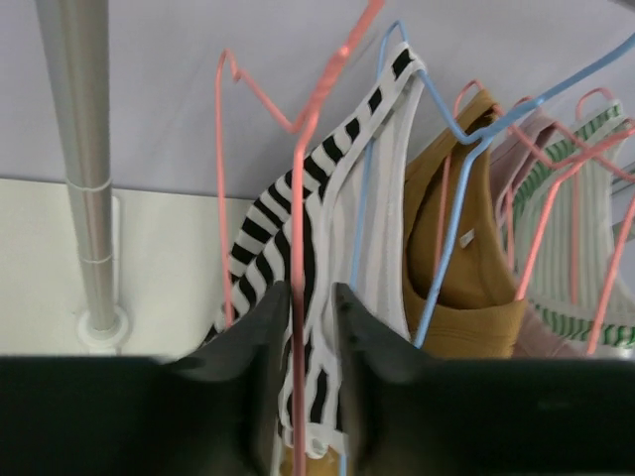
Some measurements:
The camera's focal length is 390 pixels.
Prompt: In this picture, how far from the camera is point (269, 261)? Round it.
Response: Approx. 18 inches.

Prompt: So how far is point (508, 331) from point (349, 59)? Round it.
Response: Approx. 13 inches.

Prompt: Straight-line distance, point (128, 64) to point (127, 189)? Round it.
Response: Approx. 9 inches.

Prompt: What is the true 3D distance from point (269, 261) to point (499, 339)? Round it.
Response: Approx. 11 inches.

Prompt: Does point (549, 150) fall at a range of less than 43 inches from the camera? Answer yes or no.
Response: Yes.

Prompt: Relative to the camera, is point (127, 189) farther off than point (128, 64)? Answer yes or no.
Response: Yes.

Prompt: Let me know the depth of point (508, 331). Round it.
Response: Approx. 9 inches.

